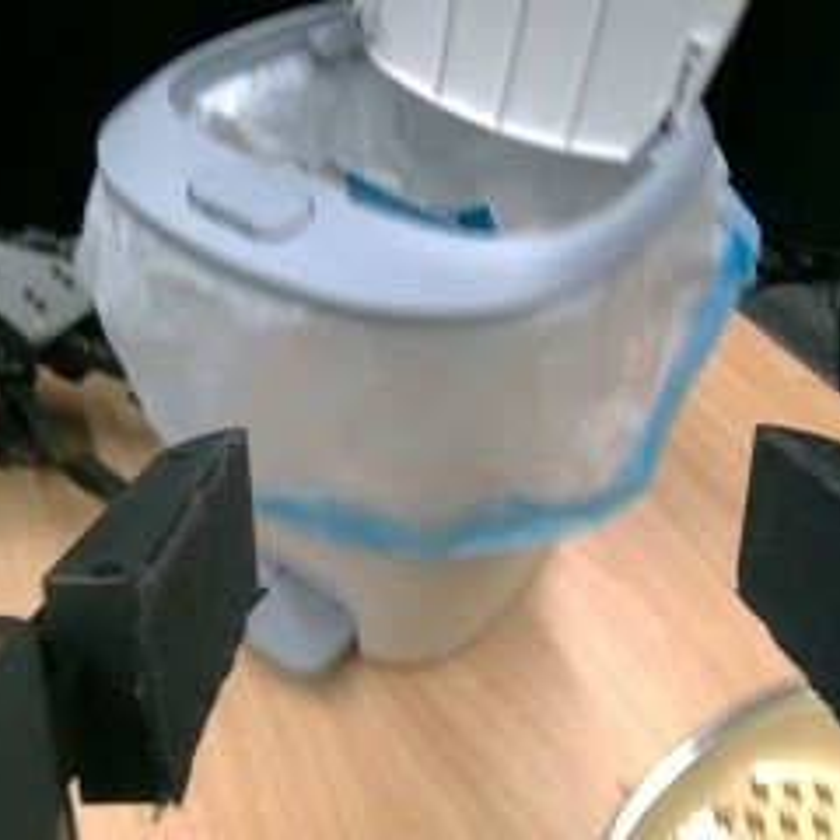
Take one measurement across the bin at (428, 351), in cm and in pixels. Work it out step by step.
Actual span ≈ 22.8 cm
Edges: (114, 347), (726, 319)
Span in the image = √((726 − 114)² + (347 − 319)²) = 613 px
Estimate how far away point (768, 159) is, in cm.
171.9
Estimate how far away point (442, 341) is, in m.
0.207
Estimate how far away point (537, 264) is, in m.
0.211
